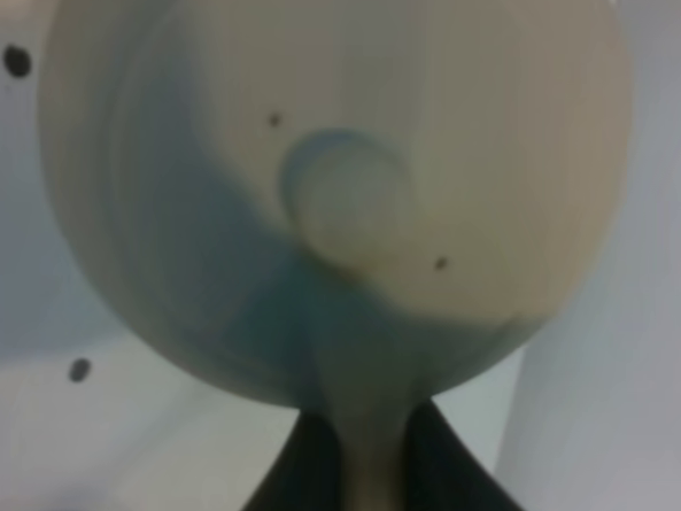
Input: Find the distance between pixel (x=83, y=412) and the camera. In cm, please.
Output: I'd say 19.6 centimetres.
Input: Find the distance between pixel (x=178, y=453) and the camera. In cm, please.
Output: I'd say 23.4 centimetres.
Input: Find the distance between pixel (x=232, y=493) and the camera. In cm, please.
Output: I'd say 26.7 centimetres.
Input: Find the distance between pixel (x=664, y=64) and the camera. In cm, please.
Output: I'd say 39.8 centimetres.
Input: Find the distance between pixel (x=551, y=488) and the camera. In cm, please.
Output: I'd say 45.5 centimetres.
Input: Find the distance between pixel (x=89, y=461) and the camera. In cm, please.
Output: I'd say 20.3 centimetres.
